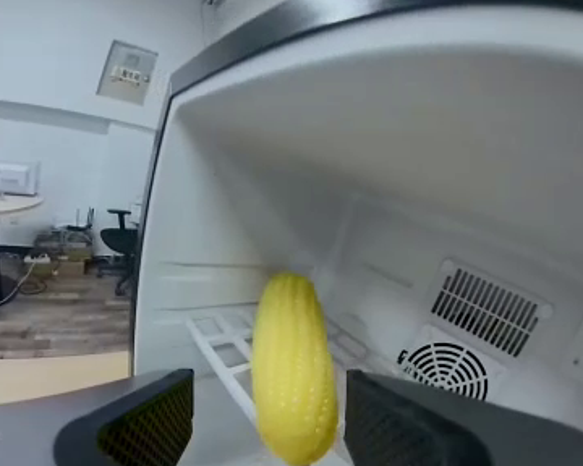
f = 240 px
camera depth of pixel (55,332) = 108.7 centimeters
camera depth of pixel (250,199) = 19.3 centimeters
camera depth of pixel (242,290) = 22.2 centimeters
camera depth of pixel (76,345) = 109.0 centimeters
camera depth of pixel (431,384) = 19.0 centimeters
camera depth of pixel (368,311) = 25.1 centimeters
